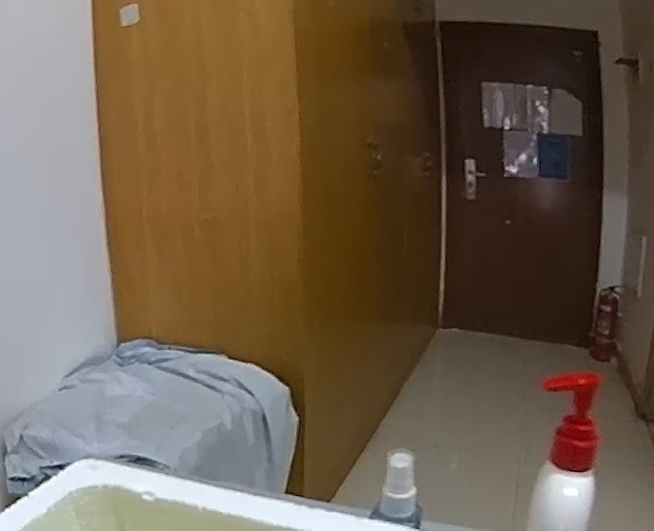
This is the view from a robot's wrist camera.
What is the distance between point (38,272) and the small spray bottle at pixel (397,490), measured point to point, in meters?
1.26
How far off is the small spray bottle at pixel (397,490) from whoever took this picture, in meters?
0.35
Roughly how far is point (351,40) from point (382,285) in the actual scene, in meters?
0.93
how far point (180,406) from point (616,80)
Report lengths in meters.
3.40
